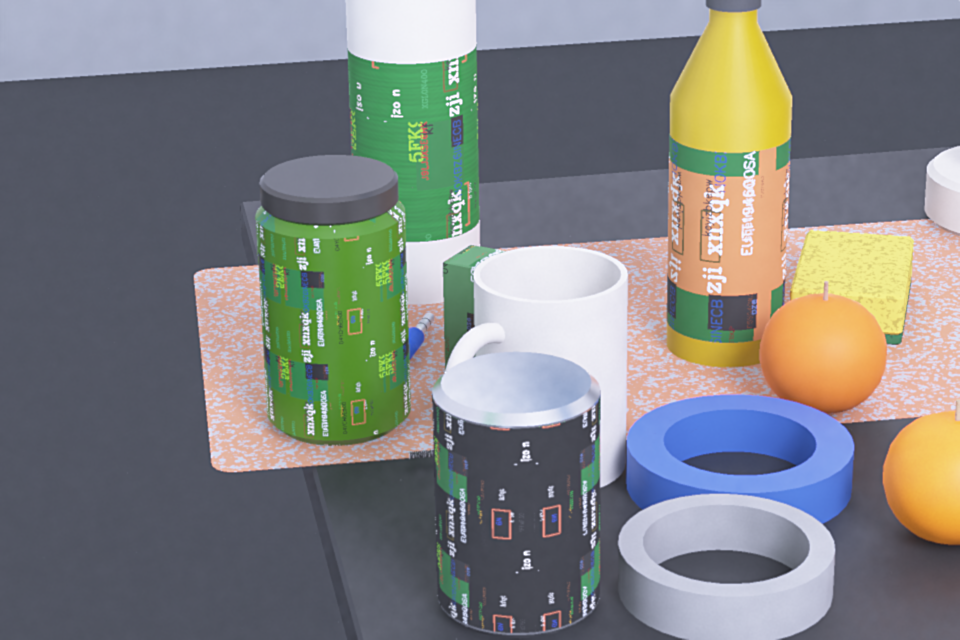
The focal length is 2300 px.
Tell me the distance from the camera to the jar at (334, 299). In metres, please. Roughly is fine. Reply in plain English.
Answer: The jar at (334, 299) sits 1.2 m from the camera.
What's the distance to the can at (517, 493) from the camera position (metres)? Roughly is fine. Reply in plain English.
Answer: Relative to the camera, the can at (517, 493) sits at a depth of 1.0 m.
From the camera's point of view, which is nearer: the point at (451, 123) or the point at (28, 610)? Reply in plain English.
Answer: Of the point at (451, 123) and the point at (28, 610), the lower depth value goes to the point at (451, 123).
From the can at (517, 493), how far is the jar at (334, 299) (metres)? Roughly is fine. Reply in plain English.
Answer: Measured point to point, the can at (517, 493) and the jar at (334, 299) are 0.2 m apart.
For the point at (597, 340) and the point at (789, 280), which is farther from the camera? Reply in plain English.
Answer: Between the point at (597, 340) and the point at (789, 280), the more distant from the lens is the point at (789, 280).
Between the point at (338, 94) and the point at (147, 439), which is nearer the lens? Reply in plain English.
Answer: Comparing the point at (147, 439) and the point at (338, 94), the smaller distance from the camera belongs to the point at (147, 439).
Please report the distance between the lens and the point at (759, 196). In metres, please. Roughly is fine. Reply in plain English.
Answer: The estimated depth of the point at (759, 196) from the camera is 1.3 m.
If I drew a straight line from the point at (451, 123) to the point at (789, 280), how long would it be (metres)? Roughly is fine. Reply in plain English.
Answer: In the real scene, the point at (451, 123) and the point at (789, 280) are separated by 0.2 m, point to point.
